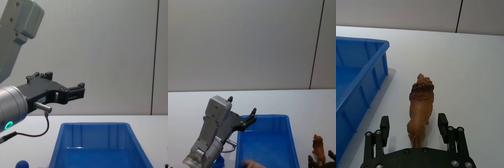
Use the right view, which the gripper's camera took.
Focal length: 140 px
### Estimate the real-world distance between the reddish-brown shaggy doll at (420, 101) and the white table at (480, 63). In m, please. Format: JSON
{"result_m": 0.239}

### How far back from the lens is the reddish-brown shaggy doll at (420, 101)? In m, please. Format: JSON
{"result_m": 0.176}

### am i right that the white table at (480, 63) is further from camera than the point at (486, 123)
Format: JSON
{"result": true}

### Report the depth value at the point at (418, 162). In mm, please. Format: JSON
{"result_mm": 101}

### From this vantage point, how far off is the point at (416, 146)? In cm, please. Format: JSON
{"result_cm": 15.7}

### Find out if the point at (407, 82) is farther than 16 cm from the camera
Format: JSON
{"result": true}

